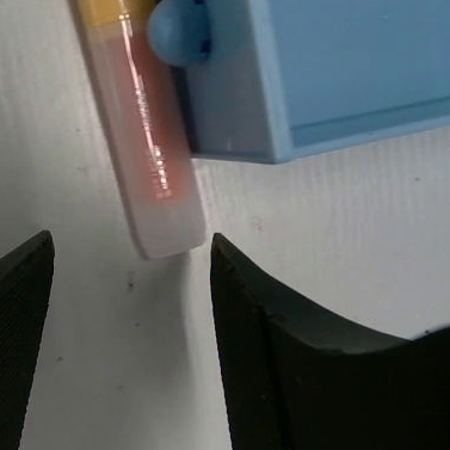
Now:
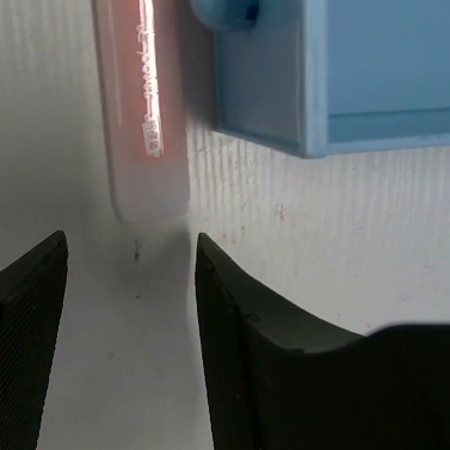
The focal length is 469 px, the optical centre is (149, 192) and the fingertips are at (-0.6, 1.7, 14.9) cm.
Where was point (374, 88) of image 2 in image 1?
[321, 99]
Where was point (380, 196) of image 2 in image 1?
[344, 195]
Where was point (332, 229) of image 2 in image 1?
[307, 233]
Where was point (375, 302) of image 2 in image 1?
[358, 294]
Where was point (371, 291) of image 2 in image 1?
[353, 285]
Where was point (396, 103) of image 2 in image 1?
[343, 109]
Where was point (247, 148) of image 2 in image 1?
[219, 169]
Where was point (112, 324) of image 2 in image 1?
[115, 356]
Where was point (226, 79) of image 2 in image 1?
[190, 108]
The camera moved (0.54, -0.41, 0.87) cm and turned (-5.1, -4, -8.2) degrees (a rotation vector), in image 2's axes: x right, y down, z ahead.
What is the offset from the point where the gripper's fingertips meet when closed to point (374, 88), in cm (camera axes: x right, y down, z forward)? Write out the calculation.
Match in image 1: (321, 99)
Lens distortion: small
Without the rotation = (321, 99) rotated by (5.1, 4, 8.2) degrees = (378, 81)
Parallax in y = 81 − 88 = -7 px, too small to triangulate
Estimated depth ≈ 15.2 cm
Right of the camera = (x − centre x) × depth / focal length = (374 − 149) × 15.2 / 469 = 7.3 cm
Down from the camera = (y − centre y) × depth / focal length = (88 − 192) × 15.2 / 469 = -3.4 cm
Offset = (right, down, depth) − fingertips = (7.3, -3.4, 15.2) − (-0.6, 1.7, 14.9) = (7.9, -5.1, 0.3) cm
Between the fingers? no
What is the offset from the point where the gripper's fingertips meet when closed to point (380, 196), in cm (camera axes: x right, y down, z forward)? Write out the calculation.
Match in image 1: (344, 195)
Lens distortion: small
Without the rotation = (344, 195) rotated by (5.1, 4, 8.2) degrees = (384, 184)
Parallax in y = 184 − 196 = -12 px
Pixels from centre = 184 − 192 = -8 px
Depth = (focal length × move down − pixels from centre × move ahead) / parallax = (469 × (-0.41) − (-8) × 0.87) / (-12) = (-192.29 − (-6.96)) / (-12) = -185.33 / (-12) = 15.4 cm
Right of the camera = (x − centre x) × depth / focal length = (380 − 149) × 15.4 / 469 = 7.6 cm
Down from the camera = (y − centre y) × depth / focal length = (196 − 192) × 15.4 / 469 = 0.1 cm
Offset = (right, down, depth) − fingertips = (7.6, 0.1, 15.4) − (-0.6, 1.7, 14.9) = (8.2, -1.6, 0.5) cm
Between the fingers? no
